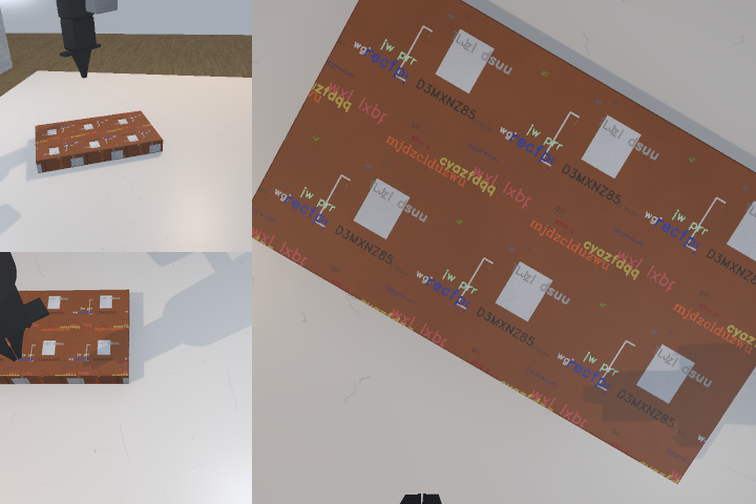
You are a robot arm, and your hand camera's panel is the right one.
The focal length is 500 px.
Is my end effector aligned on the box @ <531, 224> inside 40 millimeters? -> no
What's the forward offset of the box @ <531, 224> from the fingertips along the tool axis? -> about 8.1 centimeters
